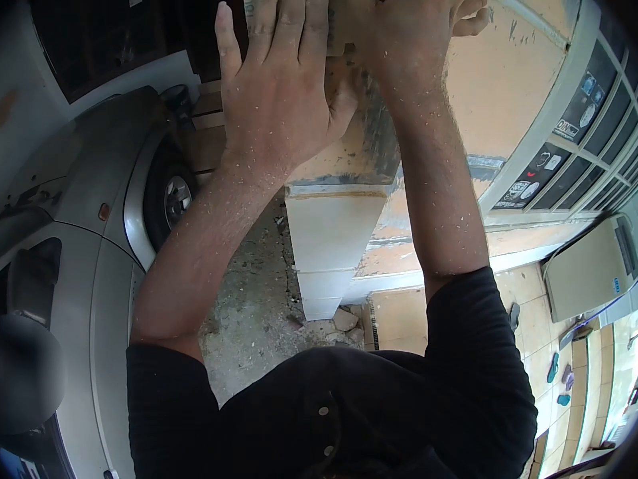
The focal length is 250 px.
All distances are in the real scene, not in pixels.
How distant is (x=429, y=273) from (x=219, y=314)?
1.490 meters

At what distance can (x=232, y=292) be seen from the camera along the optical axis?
1.519m

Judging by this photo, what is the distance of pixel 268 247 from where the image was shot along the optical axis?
165.7 cm

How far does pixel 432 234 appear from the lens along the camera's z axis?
243mm

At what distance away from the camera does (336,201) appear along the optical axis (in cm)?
37.4

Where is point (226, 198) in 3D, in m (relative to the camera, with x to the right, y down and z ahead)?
(-0.077, -0.034, 0.191)

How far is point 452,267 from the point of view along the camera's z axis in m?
0.253

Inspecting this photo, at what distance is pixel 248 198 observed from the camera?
195mm

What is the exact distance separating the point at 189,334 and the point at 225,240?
141 millimetres

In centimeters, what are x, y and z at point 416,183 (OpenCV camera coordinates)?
(9.0, -5.1, 20.9)

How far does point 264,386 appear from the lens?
331mm

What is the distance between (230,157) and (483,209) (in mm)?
696

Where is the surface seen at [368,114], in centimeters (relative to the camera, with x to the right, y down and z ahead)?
(5.5, -13.5, 23.6)

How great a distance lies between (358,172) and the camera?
32.1 cm

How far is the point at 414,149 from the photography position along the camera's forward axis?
17.1 cm
